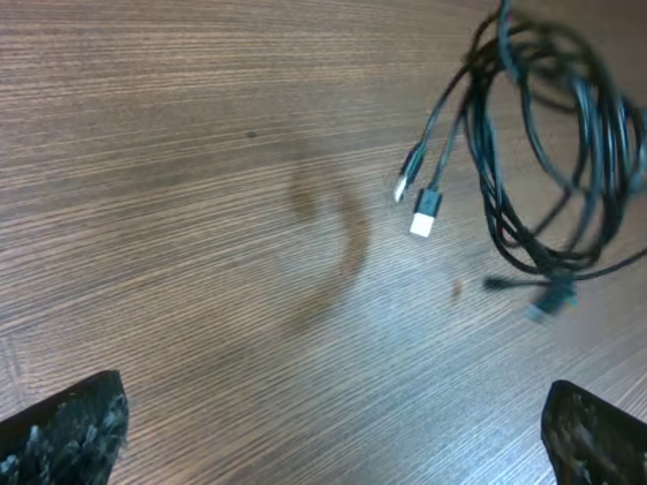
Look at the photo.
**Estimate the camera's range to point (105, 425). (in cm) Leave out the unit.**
8.9

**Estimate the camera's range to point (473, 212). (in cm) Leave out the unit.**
34.8

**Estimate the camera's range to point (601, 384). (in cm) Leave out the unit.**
37.4

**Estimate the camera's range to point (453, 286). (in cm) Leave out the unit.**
31.8

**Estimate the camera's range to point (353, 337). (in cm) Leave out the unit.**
26.9

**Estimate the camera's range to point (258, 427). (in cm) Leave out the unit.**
23.0

